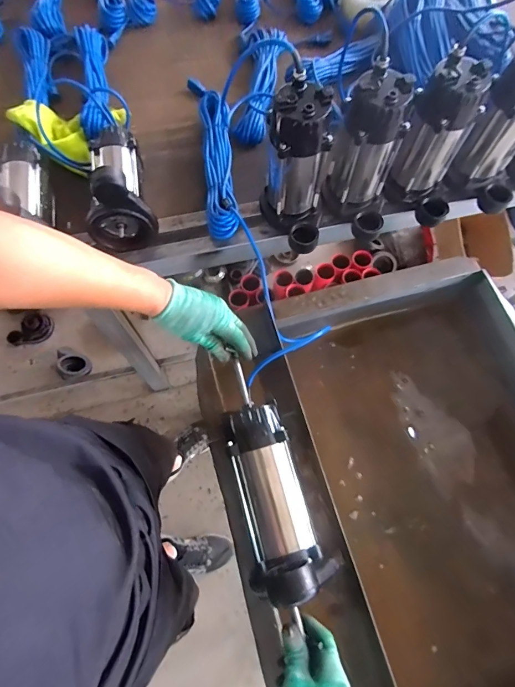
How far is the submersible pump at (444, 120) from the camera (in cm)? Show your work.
Endpoints: (475, 59), (392, 200)
Actual span ≈ 29.4 cm
Span in the image = √((475 − 392)² + (200 − 59)²) = 164 px
Focal length ≈ 370 px
Depth = focal length × actual span ÷ span in the image = 370 × 29.4 ÷ 164 = 66.3 cm
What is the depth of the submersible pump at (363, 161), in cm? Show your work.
Endpoints: (389, 60), (346, 220)
Actual span ≈ 28.7 cm
Span in the image = √((389 − 346)² + (220 − 60)²) = 166 px
Depth = focal length × actual span ÷ span in the image = 370 × 28.7 ÷ 166 = 64.0 cm
